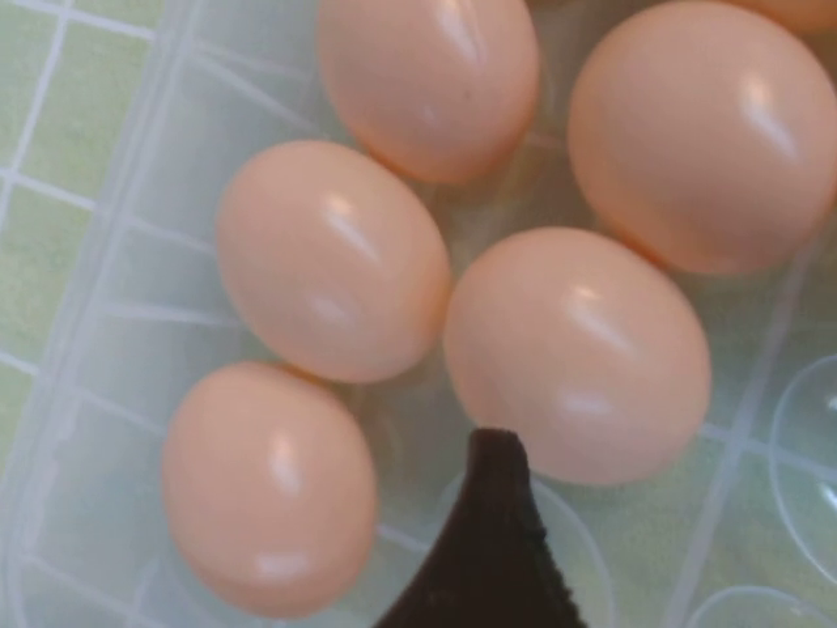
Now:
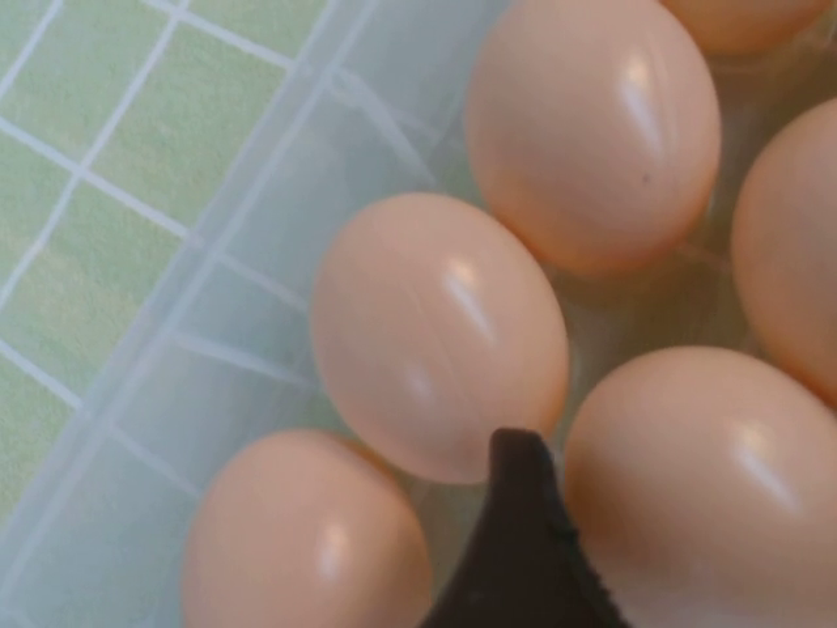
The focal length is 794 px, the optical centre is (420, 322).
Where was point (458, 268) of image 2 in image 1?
[335, 204]
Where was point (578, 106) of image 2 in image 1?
[401, 43]
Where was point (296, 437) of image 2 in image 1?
[236, 369]
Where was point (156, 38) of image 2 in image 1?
[50, 40]
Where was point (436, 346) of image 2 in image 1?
[325, 270]
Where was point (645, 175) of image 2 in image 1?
[470, 91]
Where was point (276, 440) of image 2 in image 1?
[220, 375]
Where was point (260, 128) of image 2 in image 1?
[160, 105]
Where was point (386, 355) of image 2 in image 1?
[287, 286]
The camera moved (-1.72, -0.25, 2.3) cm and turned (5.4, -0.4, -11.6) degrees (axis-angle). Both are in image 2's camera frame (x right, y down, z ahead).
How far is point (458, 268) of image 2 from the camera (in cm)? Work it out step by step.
Match in image 1: (335, 204)
Lens distortion: small
Without the rotation = (335, 204) rotated by (-5.4, 0.4, 11.6) degrees = (359, 265)
Parallax in x = 359 - 458 = -99 px
Pixels from centre = 359 - 420 = -61 px
Depth = (focal length * move right - pixels from centre * move ahead) / parallax = (794 * (-1.72) - (-61) * 2.3) / (-99) = (-1365.68 - (-140.3)) / (-99) = -1225.38 / (-99) = 12.4 cm
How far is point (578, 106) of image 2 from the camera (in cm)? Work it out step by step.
Match in image 1: (401, 43)
Lens distortion: small
Without the rotation = (401, 43) rotated by (-5.4, 0.4, 11.6) degrees = (454, 126)
Parallax in x = 454 - 578 = -124 px
Pixels from centre = 454 - 420 = 34 px
Depth = (focal length * move right - pixels from centre * move ahead) / parallax = (794 * (-1.72) - 34 * 2.3) / (-124) = (-1365.68 - 78.2) / (-124) = -1443.88 / (-124) = 11.6 cm
